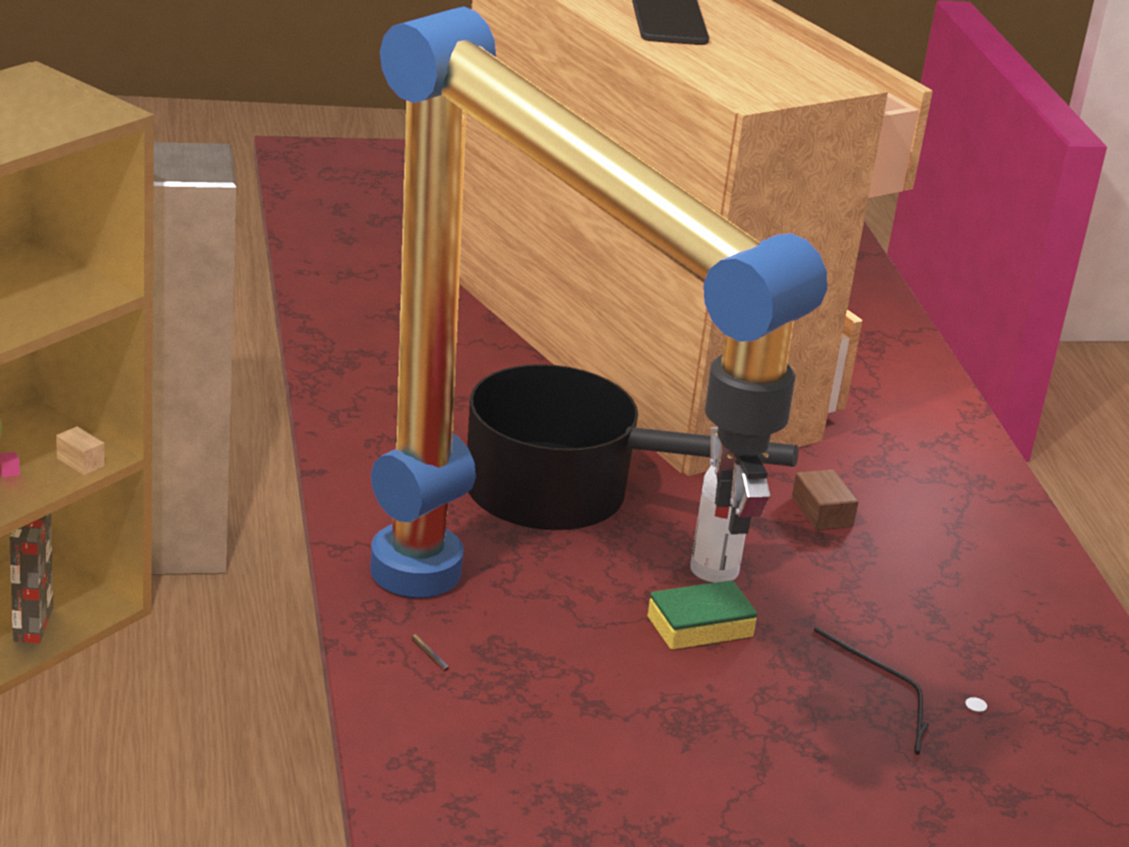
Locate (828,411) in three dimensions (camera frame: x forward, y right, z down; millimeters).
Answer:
(2375, 290, -13)

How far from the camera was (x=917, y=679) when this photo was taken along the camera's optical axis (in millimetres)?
1994

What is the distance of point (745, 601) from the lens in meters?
2.023

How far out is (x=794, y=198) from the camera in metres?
2.148

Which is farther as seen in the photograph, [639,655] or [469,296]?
[469,296]

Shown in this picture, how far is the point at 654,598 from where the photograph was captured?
6.610 feet

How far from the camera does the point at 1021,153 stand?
3.639m

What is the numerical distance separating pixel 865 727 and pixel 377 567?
1.552 ft

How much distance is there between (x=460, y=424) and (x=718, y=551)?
0.365m

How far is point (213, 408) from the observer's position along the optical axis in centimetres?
309.3

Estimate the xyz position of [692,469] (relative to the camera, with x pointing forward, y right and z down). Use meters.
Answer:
(2.260, 0.134, 0.048)

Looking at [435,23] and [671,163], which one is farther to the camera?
[671,163]

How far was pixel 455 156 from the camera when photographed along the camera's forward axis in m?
1.834

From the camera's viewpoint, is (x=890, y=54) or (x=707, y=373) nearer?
(x=707, y=373)

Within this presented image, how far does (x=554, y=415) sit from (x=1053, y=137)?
1.553 metres

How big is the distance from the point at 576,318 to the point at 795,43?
38.4cm

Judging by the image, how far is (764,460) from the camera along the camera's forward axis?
209.6 centimetres

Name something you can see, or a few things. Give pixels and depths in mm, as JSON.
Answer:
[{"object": "block", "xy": [824, 499], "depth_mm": 2188}]
